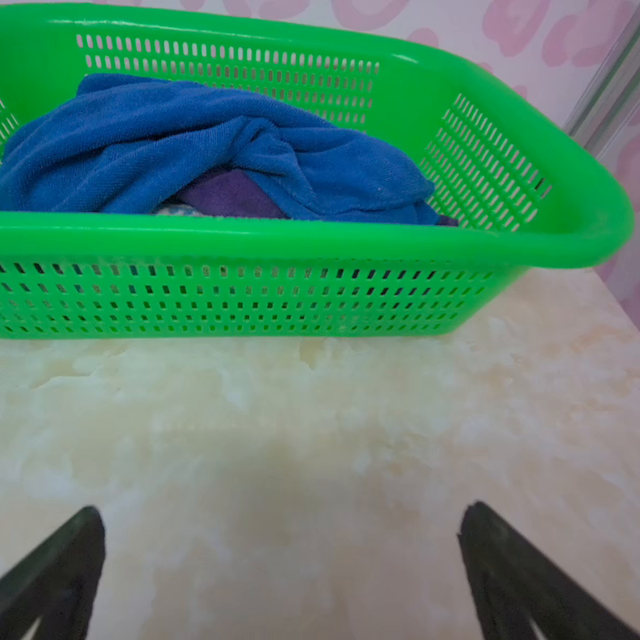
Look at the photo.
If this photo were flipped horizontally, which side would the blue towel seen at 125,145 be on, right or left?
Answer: Right
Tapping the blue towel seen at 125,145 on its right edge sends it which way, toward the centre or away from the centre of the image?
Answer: Away from the centre
